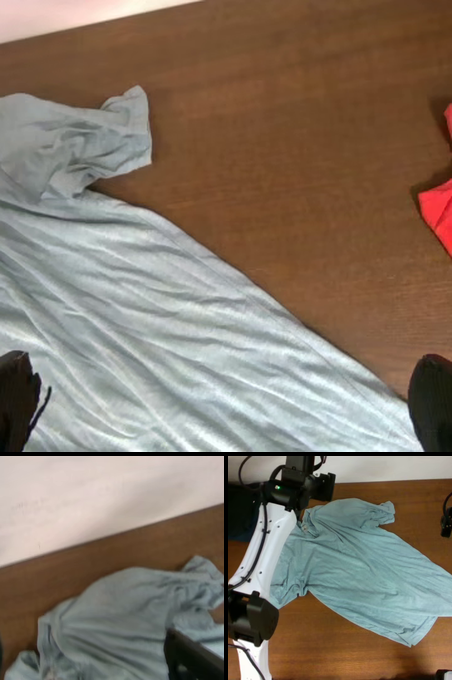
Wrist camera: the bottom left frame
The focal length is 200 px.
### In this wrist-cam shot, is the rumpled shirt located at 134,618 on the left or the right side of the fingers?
right

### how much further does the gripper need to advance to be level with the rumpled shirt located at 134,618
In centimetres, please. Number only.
21.0

